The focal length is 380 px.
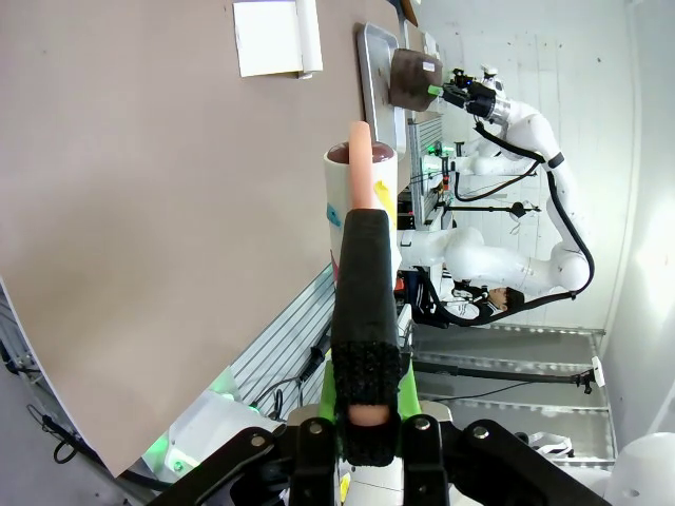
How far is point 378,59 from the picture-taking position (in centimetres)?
89.0

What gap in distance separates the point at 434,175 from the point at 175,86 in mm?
2008

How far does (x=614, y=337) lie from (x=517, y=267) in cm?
356.8

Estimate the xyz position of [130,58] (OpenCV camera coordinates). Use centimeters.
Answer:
(-19.1, -18.4, 28.2)

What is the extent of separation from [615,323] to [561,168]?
12.124 ft

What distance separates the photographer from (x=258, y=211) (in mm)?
497

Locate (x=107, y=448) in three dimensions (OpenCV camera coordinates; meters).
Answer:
(-0.217, 0.178, 0.282)

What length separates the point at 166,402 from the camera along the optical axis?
0.36 metres

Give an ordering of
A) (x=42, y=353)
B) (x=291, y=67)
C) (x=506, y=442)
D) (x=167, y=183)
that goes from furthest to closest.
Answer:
(x=291, y=67)
(x=167, y=183)
(x=42, y=353)
(x=506, y=442)

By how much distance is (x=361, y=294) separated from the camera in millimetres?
101

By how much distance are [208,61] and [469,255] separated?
0.87 m

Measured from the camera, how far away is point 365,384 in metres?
0.09

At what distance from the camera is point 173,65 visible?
331 millimetres

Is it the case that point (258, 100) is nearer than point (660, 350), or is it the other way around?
point (258, 100)

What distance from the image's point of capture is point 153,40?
300 mm

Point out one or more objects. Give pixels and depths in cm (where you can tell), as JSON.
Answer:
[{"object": "folded white card", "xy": [269, 36], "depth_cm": 42.6}, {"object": "white printed cup", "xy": [382, 185]}, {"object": "brown cloth", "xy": [411, 79], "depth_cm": 94.2}, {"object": "tan-brown table", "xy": [138, 211], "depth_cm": 32.0}, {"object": "silver tray", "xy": [371, 63]}]

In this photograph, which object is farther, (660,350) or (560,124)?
(560,124)

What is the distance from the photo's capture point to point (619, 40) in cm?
251.1
